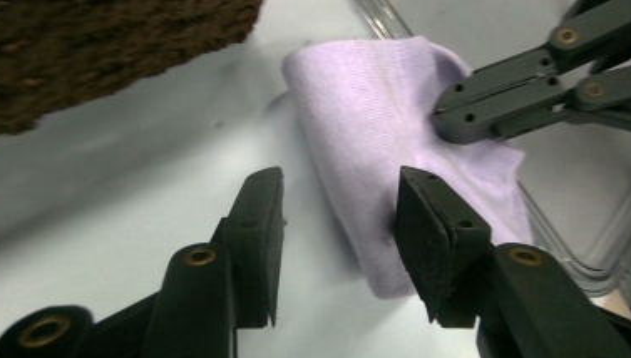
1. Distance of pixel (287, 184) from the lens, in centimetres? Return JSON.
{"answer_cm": 13.1}
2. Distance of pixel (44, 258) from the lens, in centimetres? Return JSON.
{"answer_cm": 9.8}
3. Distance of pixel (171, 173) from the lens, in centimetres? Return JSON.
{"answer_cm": 11.7}
